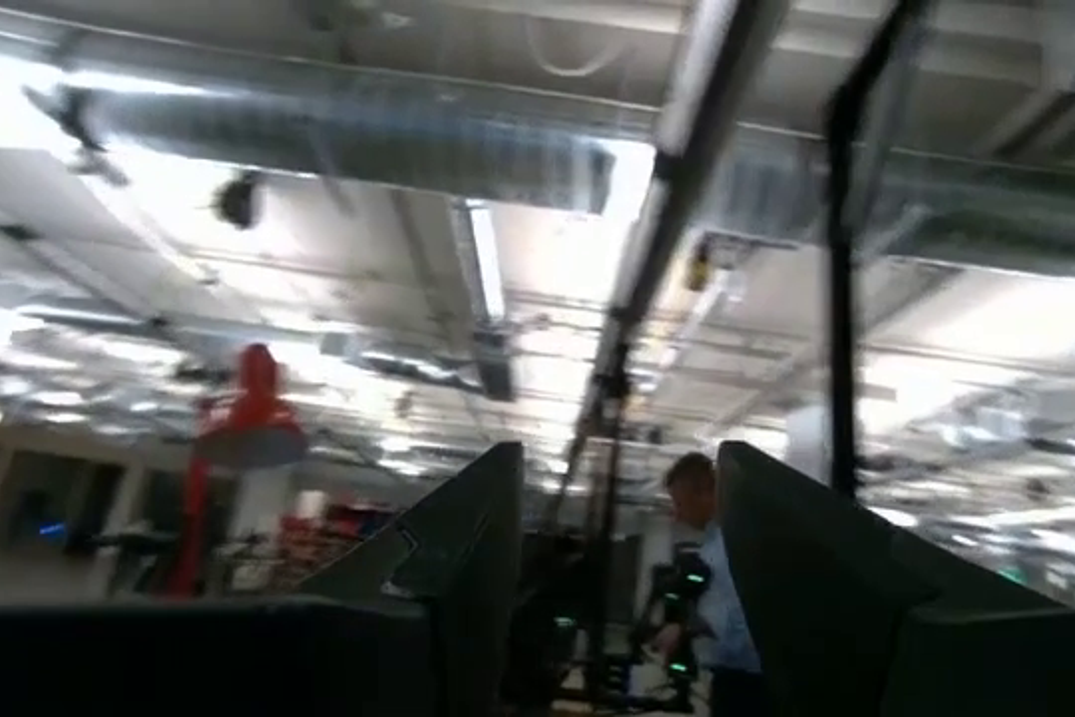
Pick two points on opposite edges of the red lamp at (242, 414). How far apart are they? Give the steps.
Actual size ≈ 8.5 cm
Edges: (200, 431), (281, 400)
Apparent size = √((281 − 200)² + (431 − 400)²) = 87 px
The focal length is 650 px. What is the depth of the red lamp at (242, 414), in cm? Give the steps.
Depth = focal length × actual size ÷ apparent size = 650 × 8.5 ÷ 87 = 63.5 cm
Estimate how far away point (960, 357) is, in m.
2.800
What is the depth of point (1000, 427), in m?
3.237
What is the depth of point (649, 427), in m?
3.985
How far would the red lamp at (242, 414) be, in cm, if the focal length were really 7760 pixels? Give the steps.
Depth = focal length × actual size ÷ apparent size = 7760 × 8.5 ÷ 87 = 758.2 cm
